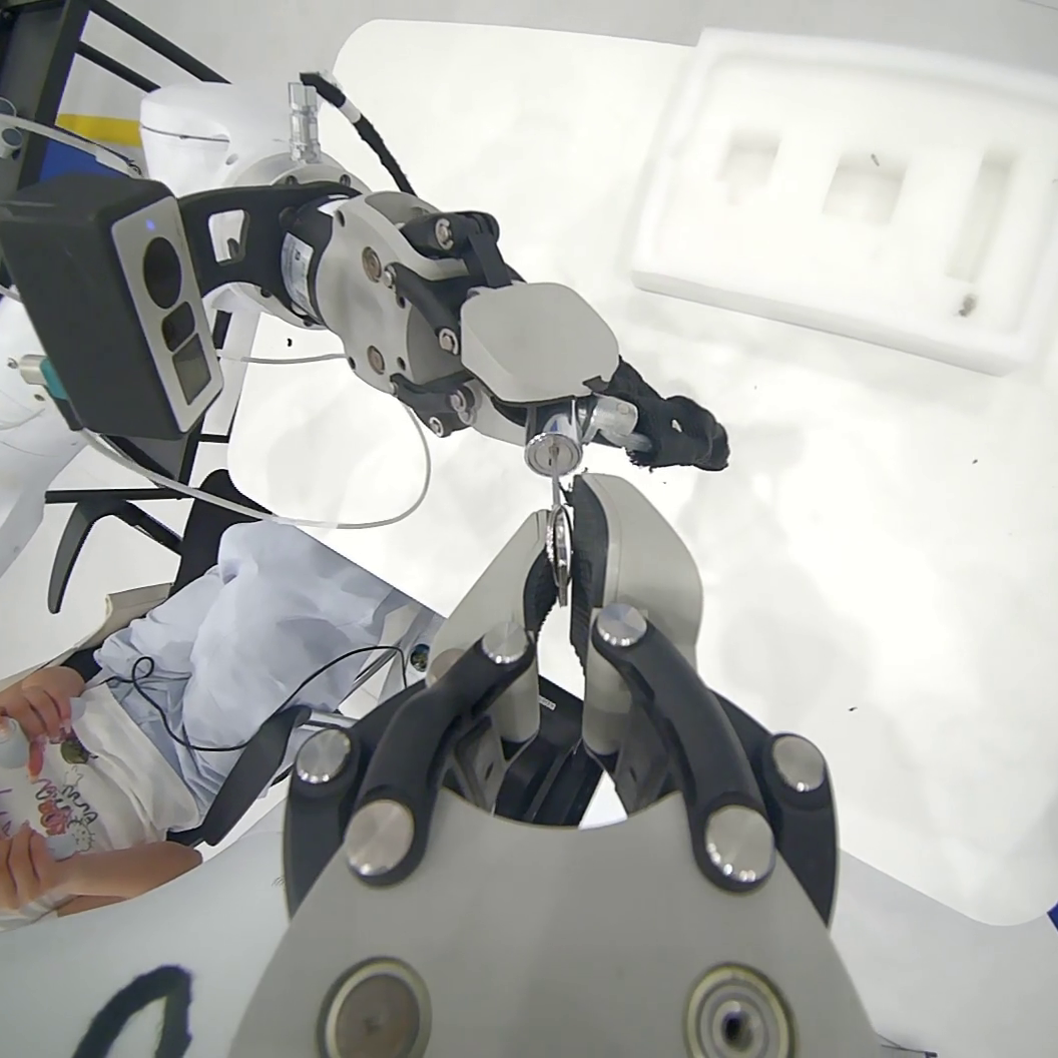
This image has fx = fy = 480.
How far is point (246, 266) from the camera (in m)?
0.20
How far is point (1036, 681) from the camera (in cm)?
34.9
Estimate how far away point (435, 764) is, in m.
0.07
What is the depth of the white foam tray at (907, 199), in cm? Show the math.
True span ≈ 21.2 cm
Edge pixels: (833, 332), (901, 48)
Span in the image = √((901 - 833)² + (332 - 48)²) = 292 px
Depth = focal length × true span / span in the image = 480 × 21.2 / 292 = 34.8 cm
